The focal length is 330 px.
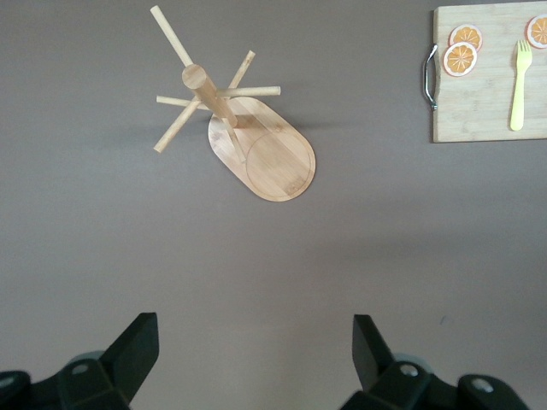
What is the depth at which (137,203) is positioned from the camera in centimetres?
63.0

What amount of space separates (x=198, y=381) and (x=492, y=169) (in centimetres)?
71.5

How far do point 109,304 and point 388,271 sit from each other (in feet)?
1.811

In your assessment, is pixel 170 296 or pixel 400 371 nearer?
pixel 400 371

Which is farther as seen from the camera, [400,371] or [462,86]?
[462,86]

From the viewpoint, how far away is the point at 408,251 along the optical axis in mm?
644

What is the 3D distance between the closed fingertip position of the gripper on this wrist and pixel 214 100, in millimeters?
303

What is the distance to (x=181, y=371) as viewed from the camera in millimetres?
666

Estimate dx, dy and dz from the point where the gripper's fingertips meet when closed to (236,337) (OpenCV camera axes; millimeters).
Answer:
(-69, 196, 495)

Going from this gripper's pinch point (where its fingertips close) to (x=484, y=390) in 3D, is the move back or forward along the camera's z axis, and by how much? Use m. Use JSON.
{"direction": "back", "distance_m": 0.071}

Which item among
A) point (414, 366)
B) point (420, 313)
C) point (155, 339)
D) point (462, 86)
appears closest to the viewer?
point (414, 366)

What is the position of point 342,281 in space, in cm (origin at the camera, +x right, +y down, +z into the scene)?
(13.0, 14.3, 64.9)

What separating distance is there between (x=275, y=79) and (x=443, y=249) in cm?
45.9

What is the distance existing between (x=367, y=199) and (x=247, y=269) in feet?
0.880

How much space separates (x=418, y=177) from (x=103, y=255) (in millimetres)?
624

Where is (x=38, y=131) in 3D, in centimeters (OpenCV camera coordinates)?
(-44.6, -14.4, 61.5)

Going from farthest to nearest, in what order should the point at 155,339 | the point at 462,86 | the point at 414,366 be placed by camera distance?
the point at 462,86
the point at 155,339
the point at 414,366

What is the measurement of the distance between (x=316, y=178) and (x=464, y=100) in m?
0.304

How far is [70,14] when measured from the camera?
59.5cm

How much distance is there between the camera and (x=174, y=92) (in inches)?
24.05

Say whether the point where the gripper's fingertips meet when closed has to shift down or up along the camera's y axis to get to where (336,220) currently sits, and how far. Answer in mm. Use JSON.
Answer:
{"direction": "up", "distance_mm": 39}

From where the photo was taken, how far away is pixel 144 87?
60.9cm

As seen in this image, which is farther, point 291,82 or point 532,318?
point 532,318

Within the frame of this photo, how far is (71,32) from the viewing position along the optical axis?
1.963 feet

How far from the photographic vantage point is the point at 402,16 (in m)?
0.600

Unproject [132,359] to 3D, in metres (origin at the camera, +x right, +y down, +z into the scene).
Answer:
(-0.055, 0.058, 0.126)

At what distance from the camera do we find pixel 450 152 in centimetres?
62.6
